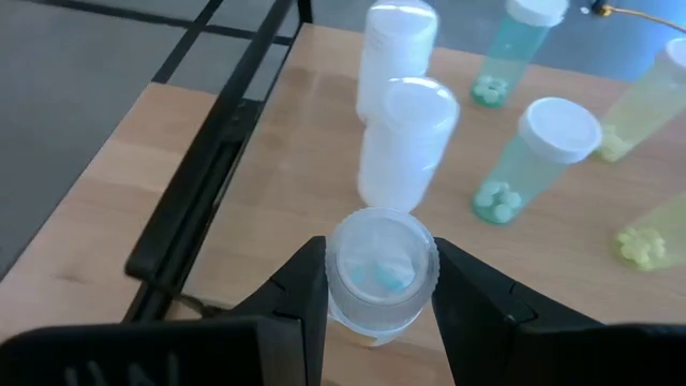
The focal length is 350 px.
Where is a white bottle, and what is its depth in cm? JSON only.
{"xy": [401, 28], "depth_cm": 14.9}
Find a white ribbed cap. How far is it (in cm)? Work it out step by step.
Pixel: (561, 132)
Edges: (524, 112), (595, 148)
Span in the image = √((595 - 524)² + (148 - 112)²) = 80 px
Physical span ≈ 2.7 cm
Distance from the camera = focal length · physical span / span in the image = 350 · 2.7 / 80 = 11.8 cm
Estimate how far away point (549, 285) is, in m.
0.156
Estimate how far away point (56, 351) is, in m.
0.037
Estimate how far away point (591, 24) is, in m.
2.047
